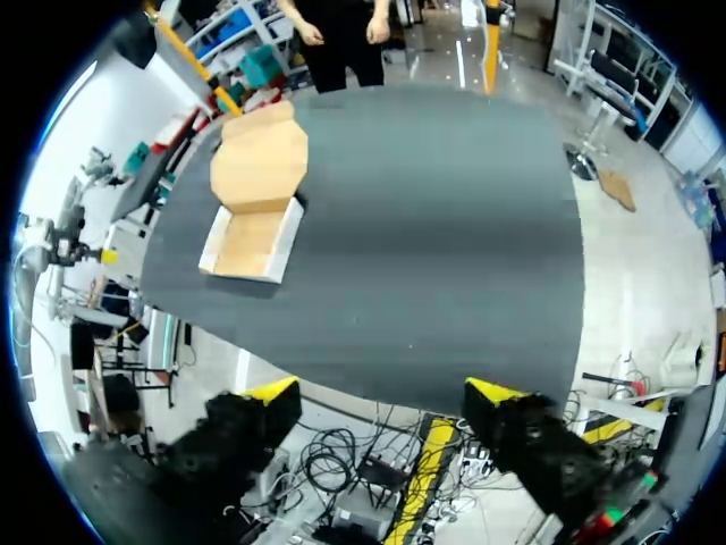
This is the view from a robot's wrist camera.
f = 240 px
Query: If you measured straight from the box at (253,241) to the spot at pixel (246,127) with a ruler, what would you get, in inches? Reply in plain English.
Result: Close to 9.0 inches.
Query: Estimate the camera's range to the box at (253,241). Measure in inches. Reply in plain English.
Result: It's 15.9 inches away.
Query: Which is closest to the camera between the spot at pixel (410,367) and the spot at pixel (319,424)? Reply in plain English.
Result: Going with the spot at pixel (410,367).
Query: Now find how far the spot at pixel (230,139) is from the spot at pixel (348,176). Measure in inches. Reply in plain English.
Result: Roughly 10.4 inches.
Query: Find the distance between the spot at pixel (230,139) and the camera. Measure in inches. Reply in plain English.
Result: It's about 13.0 inches away.
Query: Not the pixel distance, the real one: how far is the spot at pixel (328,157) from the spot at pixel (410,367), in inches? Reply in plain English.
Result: About 16.5 inches.
